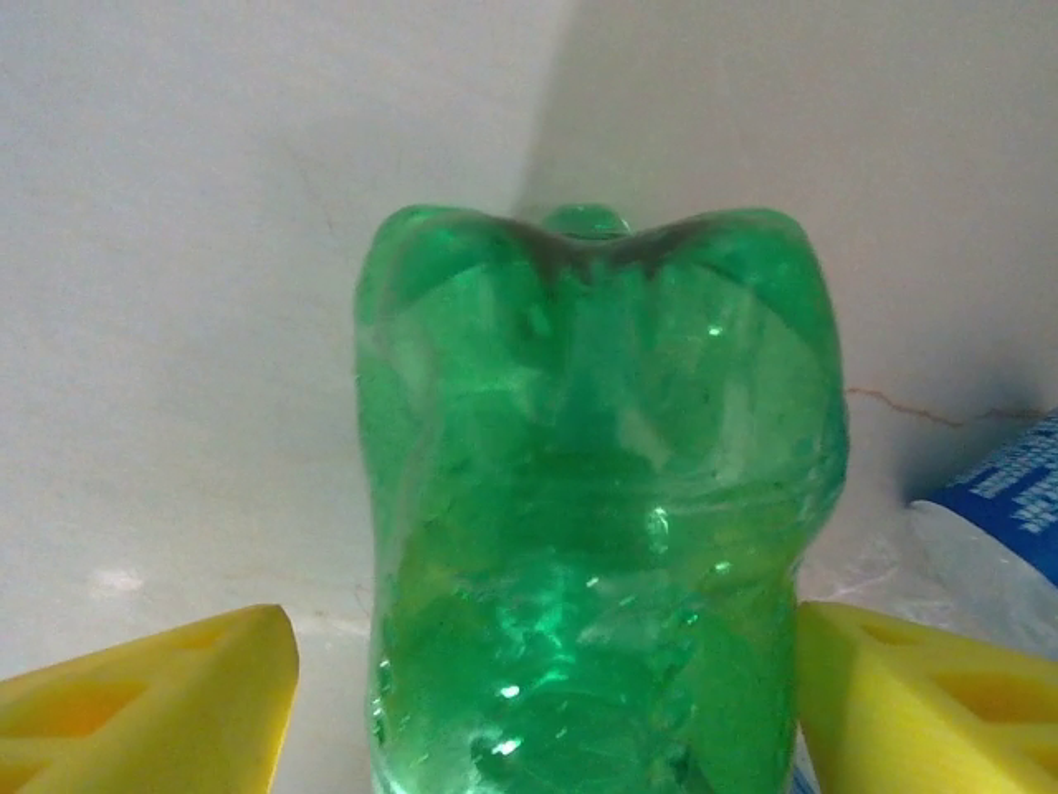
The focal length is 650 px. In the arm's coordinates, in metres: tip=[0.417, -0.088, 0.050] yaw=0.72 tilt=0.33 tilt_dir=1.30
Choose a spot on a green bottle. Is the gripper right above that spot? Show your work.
Green bottle: at (587, 513)
Going straight down, the gripper lands at: (540, 638)
Offset right in the picture ≈ 0.000 m
Offset up in the picture ≈ 0.028 m
Picture right, in the arm's axes = (cos(yaw), sin(yaw)) = (cos(0.72), sin(0.72)) = (0.752, 0.659)
Picture up, in the arm's axes = (-sin(yaw), cos(yaw)) = (-0.659, 0.752)
Move = offset right * picture right + offset up * picture up = 0.000 * (0.752, 0.659) + 0.028 * (-0.659, 0.752) = (-0.018, 0.021) m
Target = tip + move = (0.417, -0.088) + (-0.018, 0.021) = (0.399, -0.067) m
Distance to move = sqrt((-0.018)^2 + 0.021^2) = 0.028 m
Lined up (within 0.02 m)? 0.028 >= 0.02, so no
